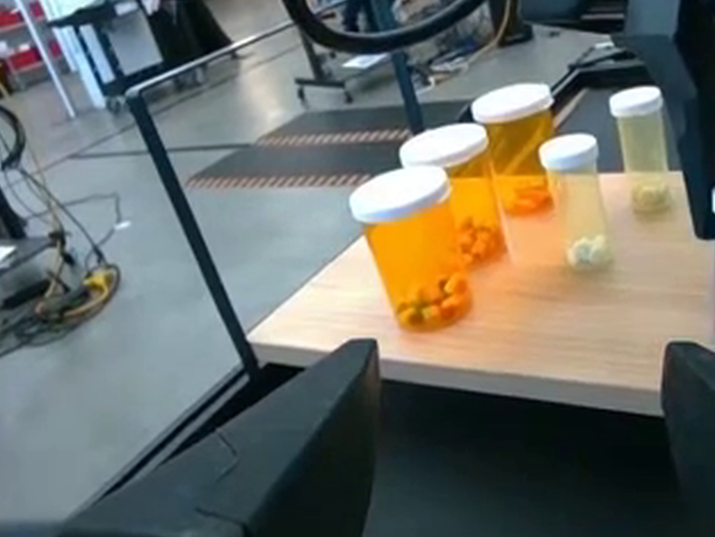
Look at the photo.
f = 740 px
If I drew a straight line from the surface at <544, 245> to the surface at <177, 378>, how long would it be? No need to be exact.
1.5 metres

I'd like the distance from the camera to the surface at <94, 161>. No need to be exact.
3.7 metres

Please report the distance between the lens and the surface at <177, 378>. No need to be exact.
1.8 metres

If I'm looking through this camera, how far away is the surface at <697, 449>? No need to be exact.
0.1 metres

Say the depth of the surface at <158, 311>. No need to be exact.
2.2 metres

